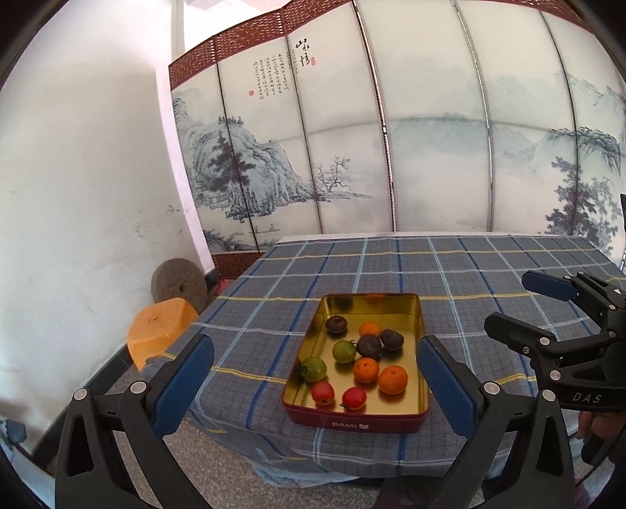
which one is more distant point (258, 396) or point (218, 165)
point (218, 165)
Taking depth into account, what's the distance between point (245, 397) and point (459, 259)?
approx. 59 cm
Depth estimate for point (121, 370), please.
approx. 108 cm
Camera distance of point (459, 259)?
approx. 55 cm
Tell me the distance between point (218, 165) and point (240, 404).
approx. 153 cm
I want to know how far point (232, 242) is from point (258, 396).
approx. 154 cm
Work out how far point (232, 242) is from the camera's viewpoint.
approx. 171 cm
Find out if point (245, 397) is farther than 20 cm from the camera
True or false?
true
